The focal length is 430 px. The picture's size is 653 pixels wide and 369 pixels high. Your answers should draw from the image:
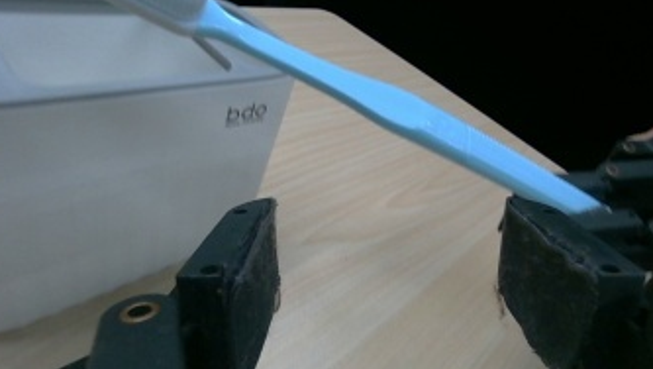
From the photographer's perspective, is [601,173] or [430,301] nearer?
[601,173]

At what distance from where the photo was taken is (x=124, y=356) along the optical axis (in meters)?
0.059

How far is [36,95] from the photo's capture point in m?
0.124

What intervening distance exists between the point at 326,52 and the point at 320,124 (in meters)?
0.174

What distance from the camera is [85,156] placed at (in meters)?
0.144

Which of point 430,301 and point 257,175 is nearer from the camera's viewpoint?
point 257,175

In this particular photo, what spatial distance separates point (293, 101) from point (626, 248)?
1.023 feet

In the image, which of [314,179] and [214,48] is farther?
[314,179]

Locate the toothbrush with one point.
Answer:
(402, 110)

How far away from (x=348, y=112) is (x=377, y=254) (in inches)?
7.27

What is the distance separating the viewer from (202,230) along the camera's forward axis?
21.9 cm

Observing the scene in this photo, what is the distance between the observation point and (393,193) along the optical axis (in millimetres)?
342

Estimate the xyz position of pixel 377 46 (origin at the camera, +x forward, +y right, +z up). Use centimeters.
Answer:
(60.0, 7.3, 19.4)

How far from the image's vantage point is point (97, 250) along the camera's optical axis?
0.580 ft

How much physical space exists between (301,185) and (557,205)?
192 millimetres

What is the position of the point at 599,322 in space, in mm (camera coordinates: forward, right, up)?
(62, 42, -21)

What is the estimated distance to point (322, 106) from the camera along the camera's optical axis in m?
0.415

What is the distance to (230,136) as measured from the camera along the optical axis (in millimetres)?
185
